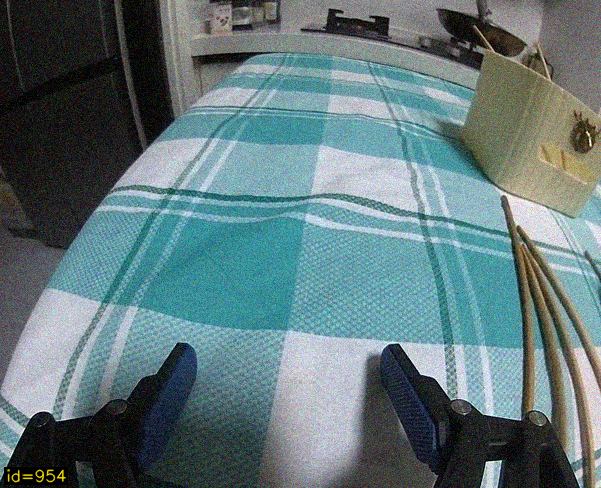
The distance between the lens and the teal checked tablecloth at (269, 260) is 15.2 cm.
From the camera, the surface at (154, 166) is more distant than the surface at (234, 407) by 11.6 cm.
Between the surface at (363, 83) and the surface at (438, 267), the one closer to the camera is the surface at (438, 267).
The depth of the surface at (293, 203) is 18.6 cm.
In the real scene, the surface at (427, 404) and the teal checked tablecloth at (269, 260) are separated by 10.5 cm, point to point.
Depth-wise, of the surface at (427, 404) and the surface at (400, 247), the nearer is the surface at (427, 404).
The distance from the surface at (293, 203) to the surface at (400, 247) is 7.2 cm.
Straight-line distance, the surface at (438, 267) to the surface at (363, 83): 38.5 cm.
